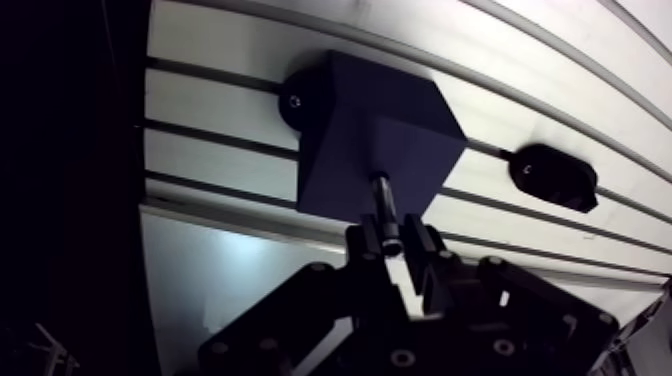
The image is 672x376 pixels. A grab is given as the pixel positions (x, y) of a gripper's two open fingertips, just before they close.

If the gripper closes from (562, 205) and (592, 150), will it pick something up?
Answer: Yes

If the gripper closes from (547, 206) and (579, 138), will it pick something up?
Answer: Yes

